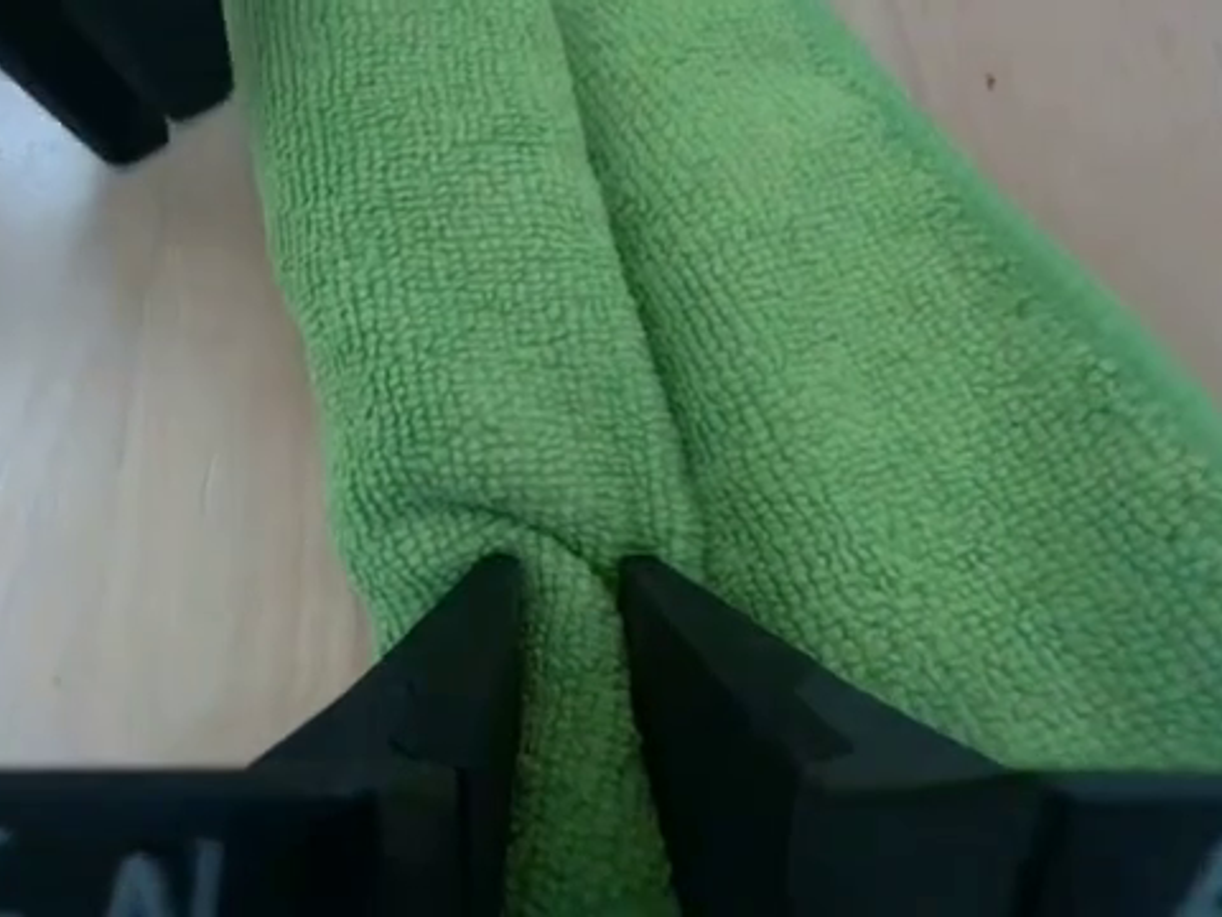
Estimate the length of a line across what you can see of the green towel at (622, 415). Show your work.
Physical span ≈ 10.2 cm
Edge pixels: (332, 479), (1118, 307)
Span in pixels = √((1118 - 332)² + (479 - 307)²) = 805 px
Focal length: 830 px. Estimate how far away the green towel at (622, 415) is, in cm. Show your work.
Distance = focal length × physical span / span in pixels = 830 × 10.2 / 805 = 10.5 cm
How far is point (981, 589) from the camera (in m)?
0.096
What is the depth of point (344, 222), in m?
0.119
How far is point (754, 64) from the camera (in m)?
0.130
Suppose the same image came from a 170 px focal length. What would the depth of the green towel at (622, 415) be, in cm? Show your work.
Distance = focal length × physical span / span in pixels = 170 × 10.2 / 805 = 2.2 cm
